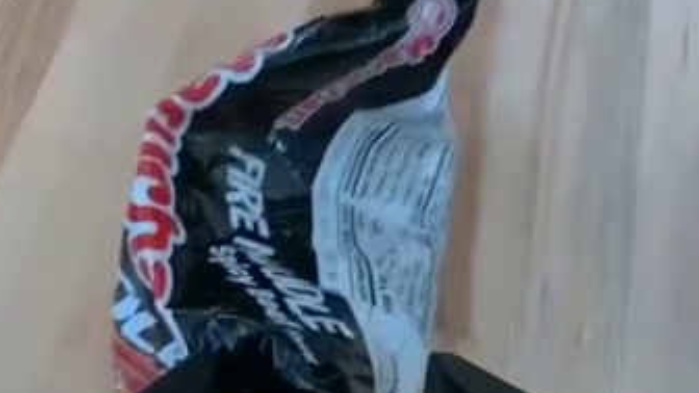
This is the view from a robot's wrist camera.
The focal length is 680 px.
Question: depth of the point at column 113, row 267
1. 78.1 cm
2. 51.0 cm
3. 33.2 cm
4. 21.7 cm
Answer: 4.

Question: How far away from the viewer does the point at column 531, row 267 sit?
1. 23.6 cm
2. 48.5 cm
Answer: 1.

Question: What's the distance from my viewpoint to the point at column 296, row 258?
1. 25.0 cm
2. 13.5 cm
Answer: 2.

